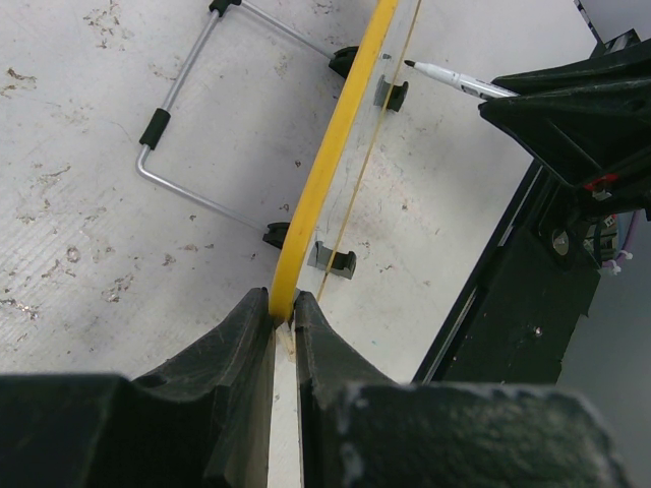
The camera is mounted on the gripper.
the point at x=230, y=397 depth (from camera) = 6.3 cm.
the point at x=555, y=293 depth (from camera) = 48.7 cm.
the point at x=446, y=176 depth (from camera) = 42.3 cm.
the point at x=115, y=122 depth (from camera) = 26.9 cm.
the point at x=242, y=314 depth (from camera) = 11.4 cm.
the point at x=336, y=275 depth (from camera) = 34.4 cm.
